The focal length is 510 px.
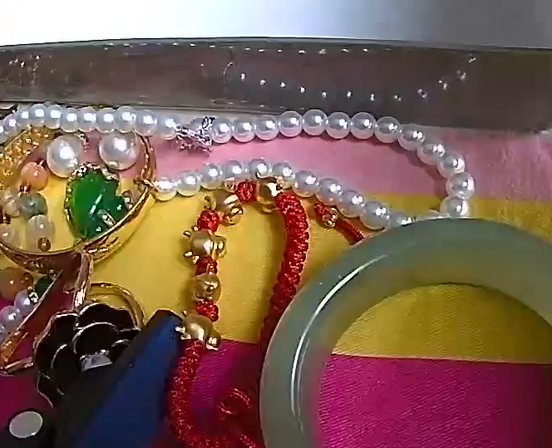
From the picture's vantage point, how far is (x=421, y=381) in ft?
0.354

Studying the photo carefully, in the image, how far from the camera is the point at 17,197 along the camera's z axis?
0.158 m

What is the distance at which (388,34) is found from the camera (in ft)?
0.556

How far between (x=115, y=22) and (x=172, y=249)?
12.7 cm

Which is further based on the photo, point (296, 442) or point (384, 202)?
point (384, 202)

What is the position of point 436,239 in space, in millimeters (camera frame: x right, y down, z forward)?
(35, 4, 107)

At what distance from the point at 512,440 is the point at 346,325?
0.045 m

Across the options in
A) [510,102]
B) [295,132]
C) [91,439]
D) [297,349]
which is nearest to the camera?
[91,439]

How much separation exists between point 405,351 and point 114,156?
10.4 cm

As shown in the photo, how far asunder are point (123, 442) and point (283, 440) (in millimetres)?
31

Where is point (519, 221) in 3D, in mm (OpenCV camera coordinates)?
(63, 0, 122)

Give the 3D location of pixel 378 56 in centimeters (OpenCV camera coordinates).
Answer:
(2.6, -4.4, 12.7)

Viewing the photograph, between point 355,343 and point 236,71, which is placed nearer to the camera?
point 355,343

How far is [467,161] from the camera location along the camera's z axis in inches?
5.34

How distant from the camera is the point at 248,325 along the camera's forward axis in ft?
0.411

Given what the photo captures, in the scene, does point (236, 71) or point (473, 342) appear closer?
point (473, 342)

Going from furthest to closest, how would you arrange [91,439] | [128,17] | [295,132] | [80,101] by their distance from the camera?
[128,17] > [80,101] > [295,132] > [91,439]

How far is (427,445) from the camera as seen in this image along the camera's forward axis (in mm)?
100

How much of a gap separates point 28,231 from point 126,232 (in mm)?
35

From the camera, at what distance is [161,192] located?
14.9 centimetres

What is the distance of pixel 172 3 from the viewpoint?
0.210 metres

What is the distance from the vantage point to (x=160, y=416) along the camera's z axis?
11.0 centimetres

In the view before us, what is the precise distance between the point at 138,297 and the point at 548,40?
0.456 feet
